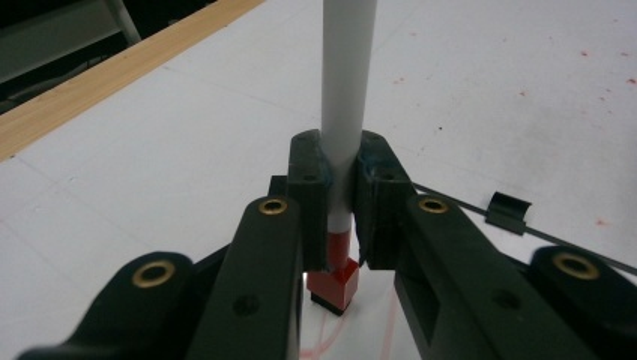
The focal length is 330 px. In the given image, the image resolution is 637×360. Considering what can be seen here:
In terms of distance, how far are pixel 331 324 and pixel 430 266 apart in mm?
77

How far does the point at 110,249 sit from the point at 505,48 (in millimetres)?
302

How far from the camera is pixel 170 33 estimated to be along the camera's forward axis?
1.154 feet

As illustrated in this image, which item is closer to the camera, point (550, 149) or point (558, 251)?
point (558, 251)

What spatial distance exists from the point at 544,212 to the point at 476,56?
14.8 centimetres

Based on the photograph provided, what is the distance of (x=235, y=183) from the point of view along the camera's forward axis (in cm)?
18.2

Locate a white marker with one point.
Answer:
(346, 90)

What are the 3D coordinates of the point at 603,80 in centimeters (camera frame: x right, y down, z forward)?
(19.4, -6.9, 22.1)

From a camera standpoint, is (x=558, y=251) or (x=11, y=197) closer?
(x=558, y=251)

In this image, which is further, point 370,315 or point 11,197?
point 11,197

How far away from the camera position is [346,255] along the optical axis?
0.347 ft

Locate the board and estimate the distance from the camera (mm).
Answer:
(361, 332), 123 mm

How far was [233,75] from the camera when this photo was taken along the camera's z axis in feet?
0.837

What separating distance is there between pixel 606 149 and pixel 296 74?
0.662 ft

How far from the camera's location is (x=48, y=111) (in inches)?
10.62

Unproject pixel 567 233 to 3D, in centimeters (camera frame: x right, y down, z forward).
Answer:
(11.4, 2.4, 14.8)

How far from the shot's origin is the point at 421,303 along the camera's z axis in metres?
0.071

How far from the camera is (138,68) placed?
30.5cm

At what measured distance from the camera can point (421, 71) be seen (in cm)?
24.3
